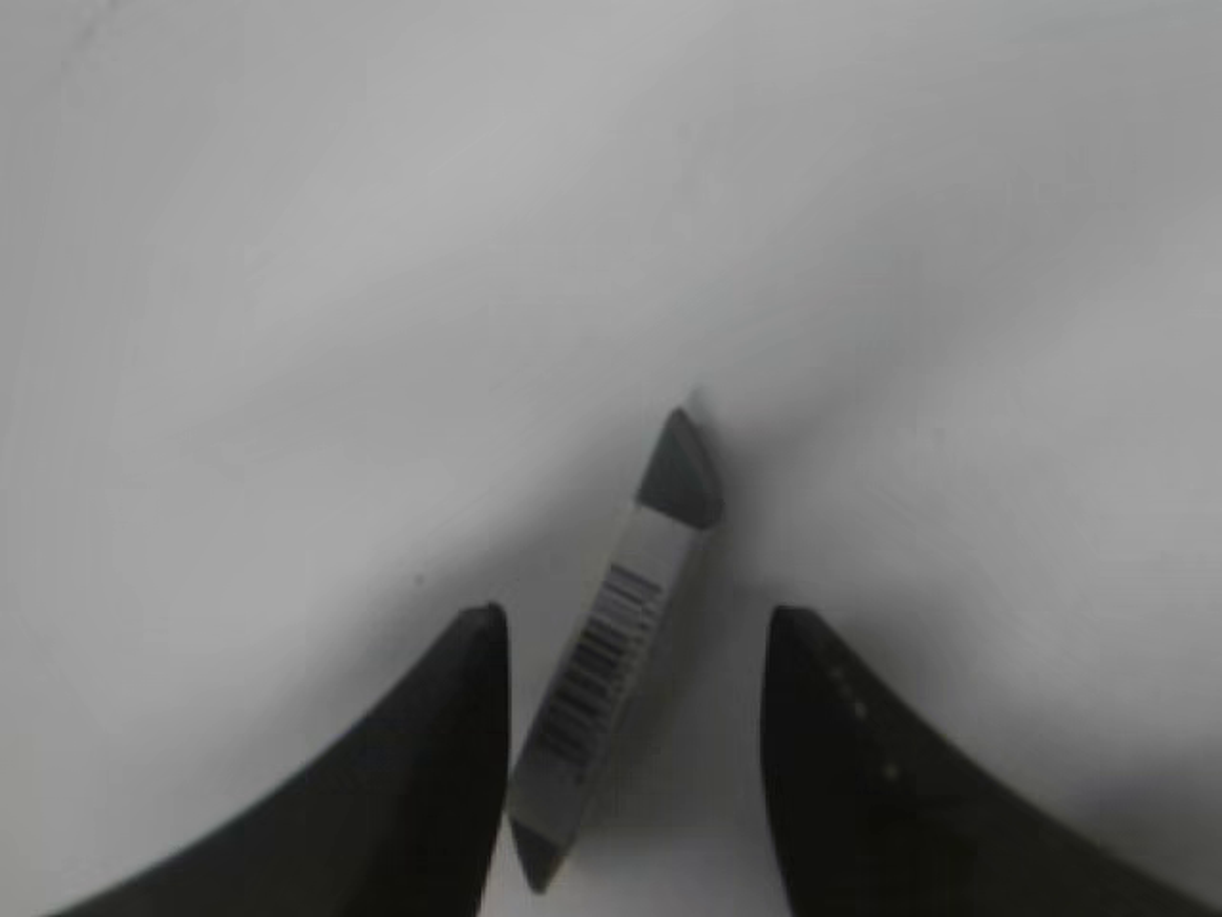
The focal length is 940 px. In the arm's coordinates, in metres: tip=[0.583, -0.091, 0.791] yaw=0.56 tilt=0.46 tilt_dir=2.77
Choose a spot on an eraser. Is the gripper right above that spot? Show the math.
Eraser: pixel (615, 660)
Going straight down, the gripper lands at: (635, 700)
Offset right in the picture: about -0.002 m
Offset up in the picture: about 0.005 m
Picture right, in the arm's axes = (cos(yaw), sin(yaw)) = (cos(0.56), sin(0.56)) = (0.847, 0.531)
Picture up, in the arm's axes = (-sin(yaw), cos(yaw)) = (-0.531, 0.847)
Move = offset right * picture right + offset up * picture up = -0.002 * (0.847, 0.531) + 0.005 * (-0.531, 0.847) = (-0.004, 0.003) m
Target = tip + move = (0.583, -0.091) + (-0.004, 0.003) = (0.579, -0.088) m
Length of the move = sqrt((-0.004)^2 + 0.003^2) = 0.005 m
Lined up (within 0.02 m)? 0.005 < 0.02, so yes
